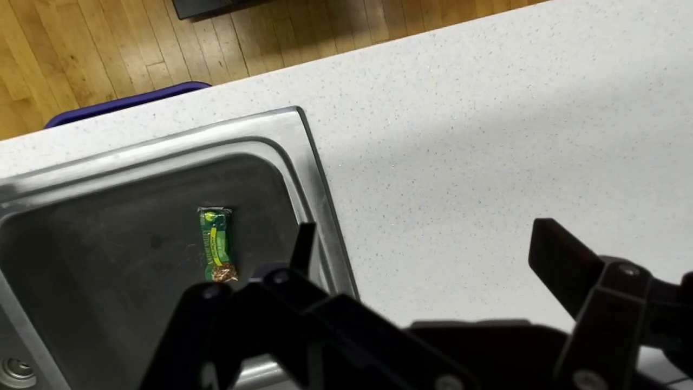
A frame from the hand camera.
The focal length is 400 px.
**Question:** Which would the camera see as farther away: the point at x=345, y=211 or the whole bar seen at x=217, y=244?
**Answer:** From the camera's viewpoint, the farther of the point at x=345, y=211 and the whole bar seen at x=217, y=244 is the whole bar seen at x=217, y=244.

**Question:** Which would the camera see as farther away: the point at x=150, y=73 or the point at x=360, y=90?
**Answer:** From the camera's viewpoint, the farther of the point at x=150, y=73 and the point at x=360, y=90 is the point at x=150, y=73.

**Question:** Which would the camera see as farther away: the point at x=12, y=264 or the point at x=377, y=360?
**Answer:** From the camera's viewpoint, the farther of the point at x=12, y=264 and the point at x=377, y=360 is the point at x=12, y=264.

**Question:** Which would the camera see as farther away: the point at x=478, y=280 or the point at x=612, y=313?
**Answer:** From the camera's viewpoint, the farther of the point at x=478, y=280 and the point at x=612, y=313 is the point at x=478, y=280.

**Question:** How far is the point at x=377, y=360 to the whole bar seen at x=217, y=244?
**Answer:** The vector from the point at x=377, y=360 to the whole bar seen at x=217, y=244 has a length of 56.8cm.

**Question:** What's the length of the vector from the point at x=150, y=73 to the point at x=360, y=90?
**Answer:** From the point at x=150, y=73 to the point at x=360, y=90 it is 101.1cm.

